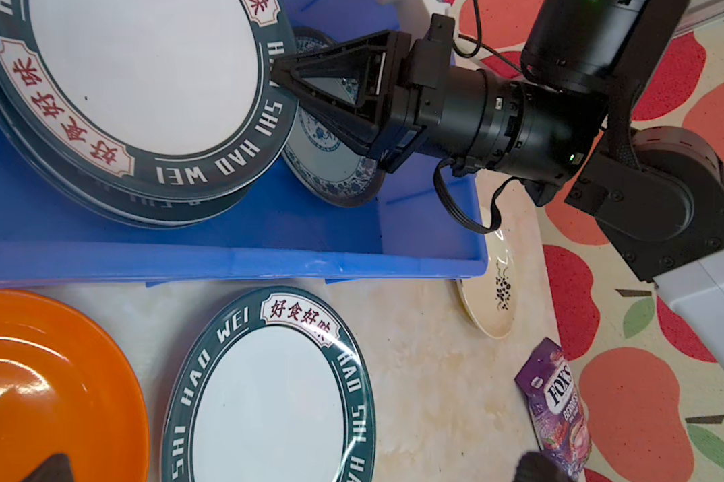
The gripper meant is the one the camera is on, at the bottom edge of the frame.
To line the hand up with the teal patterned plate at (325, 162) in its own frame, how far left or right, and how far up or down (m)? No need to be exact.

The gripper should go 0.03 meters to the right and 0.05 meters down.

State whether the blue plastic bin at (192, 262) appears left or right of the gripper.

Left.

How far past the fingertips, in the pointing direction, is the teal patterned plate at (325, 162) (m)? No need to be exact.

0.30 meters.

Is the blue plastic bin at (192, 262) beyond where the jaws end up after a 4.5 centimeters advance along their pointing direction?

Yep.

